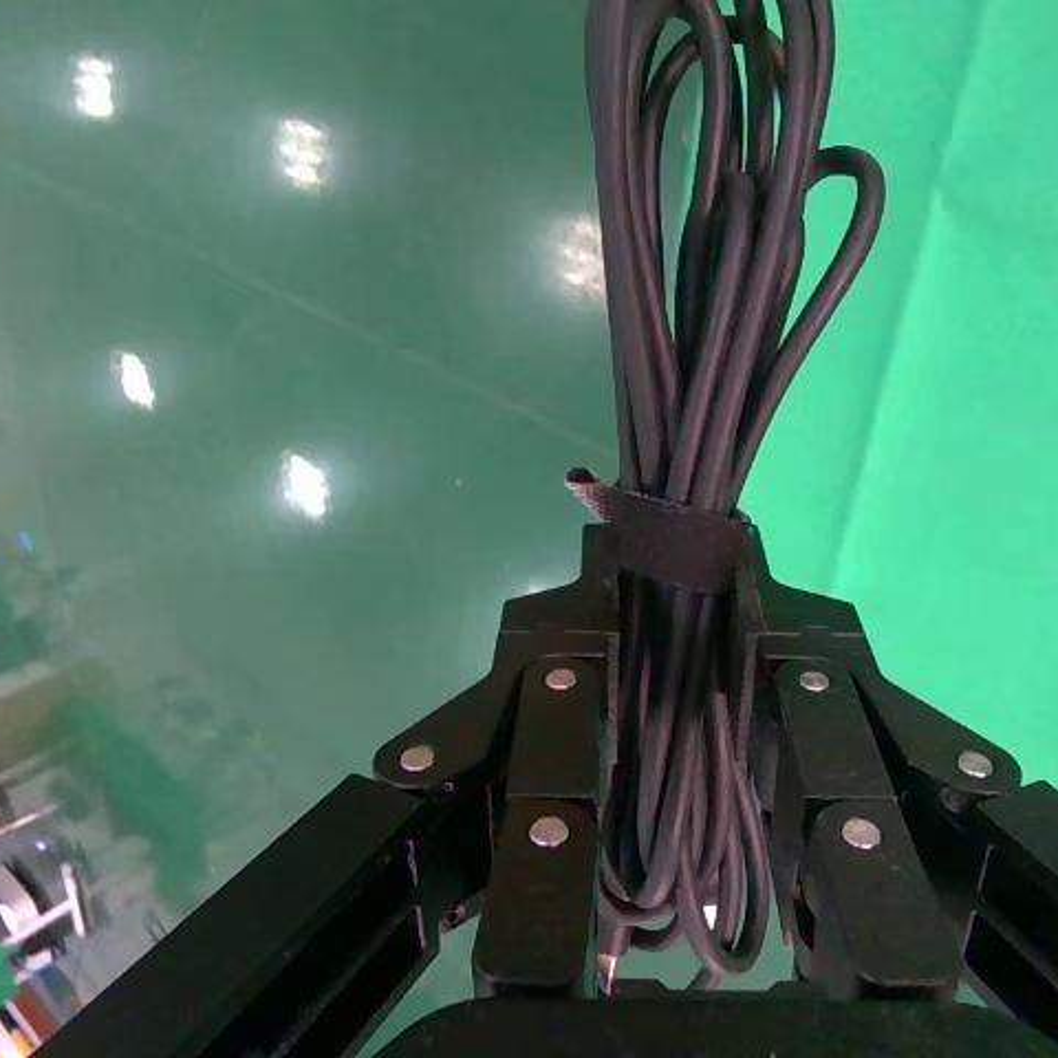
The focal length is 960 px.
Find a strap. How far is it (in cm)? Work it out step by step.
Location: (677, 545)
Edges: (638, 572), (660, 498)
Size in pixels = √((660 - 638)² + (572 - 498)²) = 77 px
Actual size ≈ 1.2 cm
Distance = focal length · actual size / size in pixels = 960 · 1.2 / 77 = 15.0 cm
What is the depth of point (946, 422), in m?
0.409
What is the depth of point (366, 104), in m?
0.528
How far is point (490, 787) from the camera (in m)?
0.113
